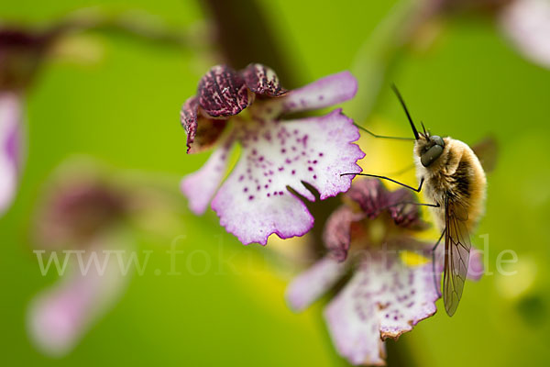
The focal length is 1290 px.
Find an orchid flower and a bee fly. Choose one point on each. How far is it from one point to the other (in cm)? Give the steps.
Orchid flower: pixel (373, 272), depth ≈ 10.7 cm
Bee fly: pixel (448, 197), depth ≈ 10.4 cm
Difference across the image ≈ 0.9 cm
Depth difference = 10.7 - 10.4 = 0.3 cm
Total distance = √(difference across the image² + depth difference²) = √(0.9² + 0.3²) = 0.9 cm
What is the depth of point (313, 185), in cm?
10.0
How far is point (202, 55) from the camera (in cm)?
13.0
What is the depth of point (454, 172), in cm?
10.5
